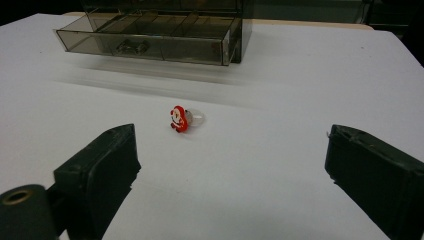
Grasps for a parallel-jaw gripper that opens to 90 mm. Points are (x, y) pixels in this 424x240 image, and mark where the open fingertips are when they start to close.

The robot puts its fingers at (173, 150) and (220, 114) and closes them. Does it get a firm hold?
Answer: No

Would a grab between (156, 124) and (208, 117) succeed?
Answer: Yes

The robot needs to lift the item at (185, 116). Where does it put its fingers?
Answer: [[170, 136], [191, 110]]

